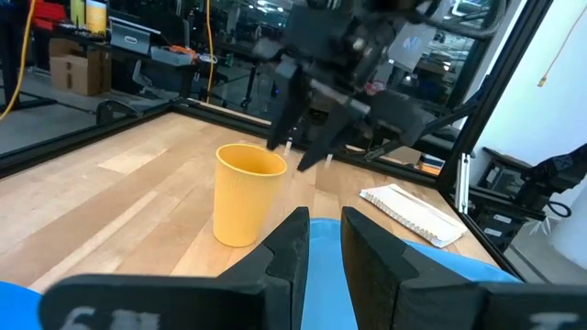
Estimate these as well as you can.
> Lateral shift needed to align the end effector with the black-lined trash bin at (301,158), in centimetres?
I don't see any black-lined trash bin in this image.
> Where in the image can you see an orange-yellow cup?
(246,194)
